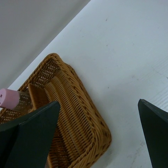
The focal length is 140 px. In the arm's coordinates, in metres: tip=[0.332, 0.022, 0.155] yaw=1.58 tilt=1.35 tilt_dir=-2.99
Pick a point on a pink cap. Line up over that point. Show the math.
Pink cap: at (7, 97)
Spot straight below the gripper: (141, 121)
Gap right in the image ≈ -0.273 m
Gap up in the image ≈ 0.066 m
Image right, in the arm's axes = (cos(yaw), sin(yaw)) = (cos(1.58), sin(1.58)) = (-0.009, 1.000)
Image up, in the arm's axes = (-sin(yaw), cos(yaw)) = (-1.000, -0.009)
Move = gap right · image right + gap up · image up = -0.273 · (-0.009, 1.000) + 0.066 · (-1.000, -0.009) = (-0.064, -0.274) m
New position = tip + move = (0.332, 0.022) + (-0.064, -0.274) = (0.268, -0.252) m
Distance to move = √((-0.064)² + (-0.274)²) = 0.281 m
Lined up to begin with (within 0.02 m)? 0.281 ≥ 0.02, so no
